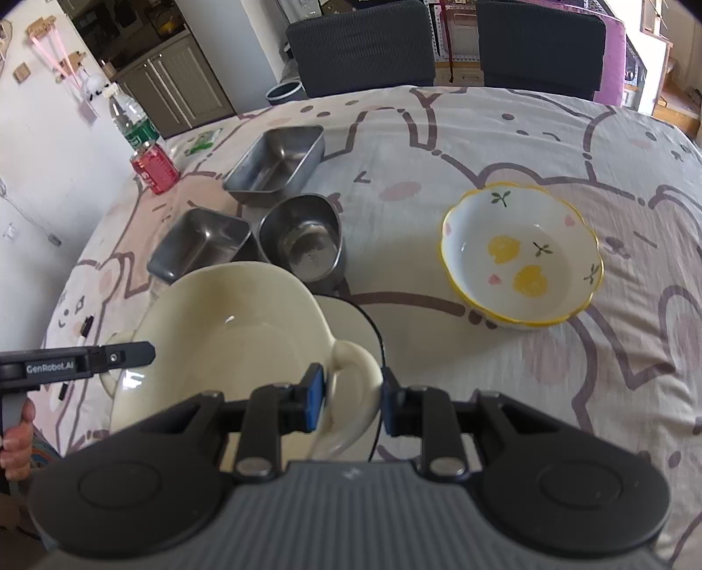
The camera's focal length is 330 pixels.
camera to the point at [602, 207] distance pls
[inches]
Its depth is about 11.3 inches.

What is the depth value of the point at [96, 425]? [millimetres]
311 millimetres from the camera.

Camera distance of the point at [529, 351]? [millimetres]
I'd estimate 245 millimetres.

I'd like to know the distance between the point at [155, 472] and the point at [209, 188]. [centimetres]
50.7 centimetres or so.

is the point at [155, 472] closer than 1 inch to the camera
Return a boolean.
false

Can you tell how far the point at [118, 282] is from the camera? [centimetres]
The depth is 43.0 centimetres.

